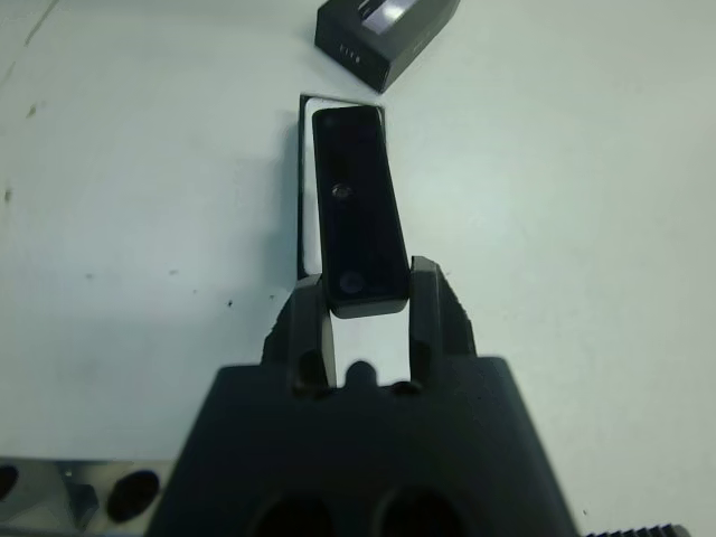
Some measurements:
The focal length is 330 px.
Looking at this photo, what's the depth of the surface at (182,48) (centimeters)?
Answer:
19.1
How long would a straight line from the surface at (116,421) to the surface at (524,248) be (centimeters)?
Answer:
24.1
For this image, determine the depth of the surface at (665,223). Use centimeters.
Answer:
25.3
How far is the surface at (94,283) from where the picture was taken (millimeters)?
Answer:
155
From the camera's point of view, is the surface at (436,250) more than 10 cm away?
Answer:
Yes.
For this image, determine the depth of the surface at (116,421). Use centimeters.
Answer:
14.7
